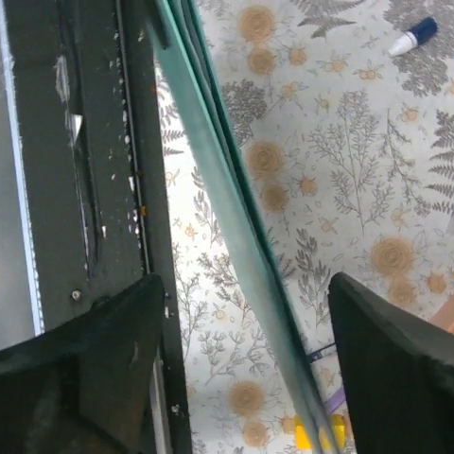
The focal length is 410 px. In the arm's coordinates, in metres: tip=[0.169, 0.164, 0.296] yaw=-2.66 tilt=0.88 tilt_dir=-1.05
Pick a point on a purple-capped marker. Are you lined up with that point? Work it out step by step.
Purple-capped marker: pixel (423, 30)
Spot straight below the gripper: (261, 248)
Gap right in the picture: about 0.167 m
Gap up in the picture: about 0.223 m
Picture right, in the arm's axes = (cos(yaw), sin(yaw)) = (cos(-2.66), sin(-2.66)) = (-0.886, -0.463)
Picture up, in the arm's axes = (-sin(yaw), cos(yaw)) = (0.463, -0.886)
Move = gap right * picture right + gap up * picture up = 0.167 * (-0.886, -0.463) + 0.223 * (0.463, -0.886) = (-0.045, -0.275) m
New position = tip + move = (0.169, 0.164) + (-0.045, -0.275) = (0.124, -0.111) m
Distance to move = sqrt((-0.045)^2 + (-0.275)^2) = 0.279 m
Lined up (within 0.02 m)? 0.279 >= 0.02, so no
